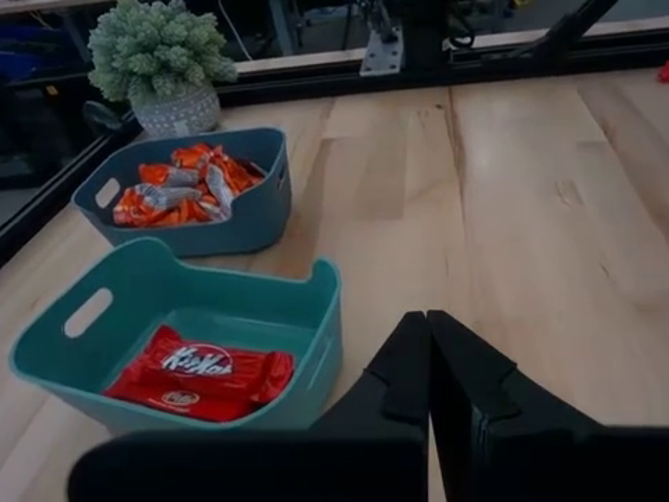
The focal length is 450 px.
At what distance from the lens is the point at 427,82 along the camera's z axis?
54.5cm

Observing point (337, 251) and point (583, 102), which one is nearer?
point (337, 251)

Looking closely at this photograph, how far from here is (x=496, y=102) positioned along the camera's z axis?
48.4cm

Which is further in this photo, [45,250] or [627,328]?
[45,250]

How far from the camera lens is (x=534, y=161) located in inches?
15.10

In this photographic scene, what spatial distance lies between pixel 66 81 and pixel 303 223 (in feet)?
7.123

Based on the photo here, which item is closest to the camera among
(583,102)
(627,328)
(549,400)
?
(549,400)

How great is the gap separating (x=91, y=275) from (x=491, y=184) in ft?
0.971

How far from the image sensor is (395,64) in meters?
0.561

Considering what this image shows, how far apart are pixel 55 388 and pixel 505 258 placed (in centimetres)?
26.3

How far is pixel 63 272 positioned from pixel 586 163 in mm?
443

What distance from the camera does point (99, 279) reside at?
11.05 inches

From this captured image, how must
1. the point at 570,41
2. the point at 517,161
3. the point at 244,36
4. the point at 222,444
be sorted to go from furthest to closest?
the point at 244,36 → the point at 570,41 → the point at 517,161 → the point at 222,444

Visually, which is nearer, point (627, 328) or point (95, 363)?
point (627, 328)

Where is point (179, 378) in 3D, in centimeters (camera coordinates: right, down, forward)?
(-8.4, 7.0, 25.4)

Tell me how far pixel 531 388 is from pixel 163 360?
23.7 cm

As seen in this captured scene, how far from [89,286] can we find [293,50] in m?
2.508

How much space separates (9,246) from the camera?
1.374ft

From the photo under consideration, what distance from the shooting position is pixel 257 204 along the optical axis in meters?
0.329

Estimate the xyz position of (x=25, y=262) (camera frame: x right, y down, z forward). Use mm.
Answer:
(-261, 10, 407)

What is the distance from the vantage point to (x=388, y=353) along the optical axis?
0.264 ft

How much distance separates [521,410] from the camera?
0.058m

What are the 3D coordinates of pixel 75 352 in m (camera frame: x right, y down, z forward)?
(-0.144, 0.057, 0.267)
